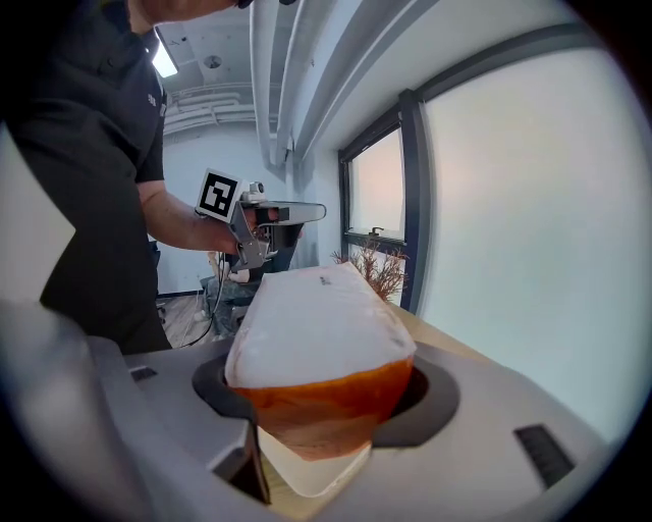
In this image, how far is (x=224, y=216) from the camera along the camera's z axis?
0.593 feet

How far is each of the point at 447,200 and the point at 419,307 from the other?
0.62 m

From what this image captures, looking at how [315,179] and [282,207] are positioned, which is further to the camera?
[315,179]

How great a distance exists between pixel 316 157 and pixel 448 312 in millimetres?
1598

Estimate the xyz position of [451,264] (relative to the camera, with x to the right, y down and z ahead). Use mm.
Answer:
(600, 32, 613)

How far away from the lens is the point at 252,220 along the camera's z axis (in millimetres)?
211

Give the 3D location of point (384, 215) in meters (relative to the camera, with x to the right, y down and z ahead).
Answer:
(0.419, -0.302, 1.038)

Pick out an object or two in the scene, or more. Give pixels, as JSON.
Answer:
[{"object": "holder", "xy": [311, 472]}, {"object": "tissue pack", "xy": [311, 327]}]

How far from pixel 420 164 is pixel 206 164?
278.2 cm

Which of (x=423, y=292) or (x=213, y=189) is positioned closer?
(x=213, y=189)

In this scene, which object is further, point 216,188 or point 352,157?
point 352,157

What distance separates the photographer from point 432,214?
0.67 metres

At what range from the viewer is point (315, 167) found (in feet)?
4.44

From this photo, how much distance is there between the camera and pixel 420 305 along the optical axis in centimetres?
81.6

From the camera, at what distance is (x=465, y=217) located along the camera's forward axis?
1.693 ft

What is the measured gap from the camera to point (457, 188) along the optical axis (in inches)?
20.37

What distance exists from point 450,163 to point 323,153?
46.24 inches

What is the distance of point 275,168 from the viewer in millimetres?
2171
